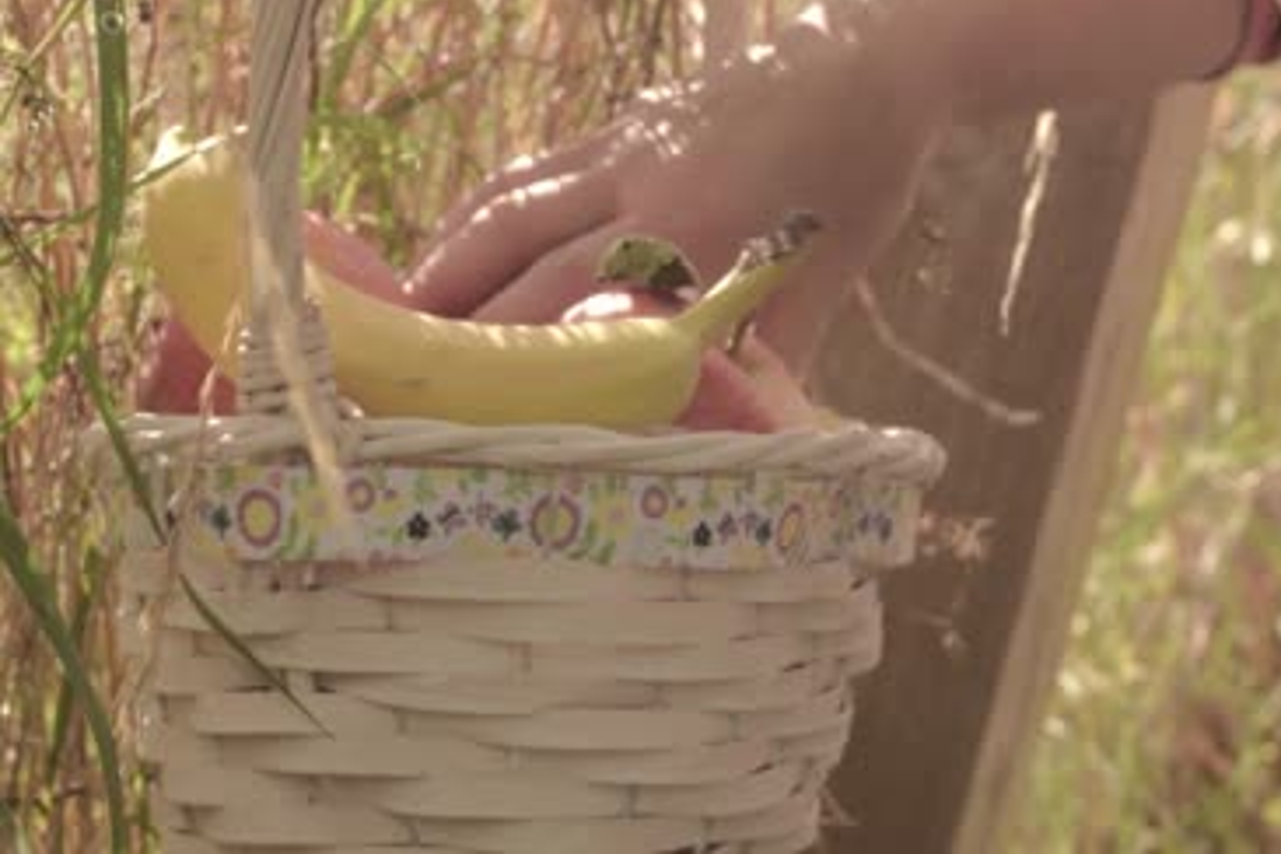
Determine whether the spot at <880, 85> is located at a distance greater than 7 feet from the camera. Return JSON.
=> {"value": false}
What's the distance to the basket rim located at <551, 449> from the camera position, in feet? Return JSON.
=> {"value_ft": 4.1}
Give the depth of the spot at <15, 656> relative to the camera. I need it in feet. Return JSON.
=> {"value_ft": 4.6}
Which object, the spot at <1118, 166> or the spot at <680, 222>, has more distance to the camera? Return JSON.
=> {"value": "spot at <1118, 166>"}
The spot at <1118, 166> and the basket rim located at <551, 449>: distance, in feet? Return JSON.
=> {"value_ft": 1.9}
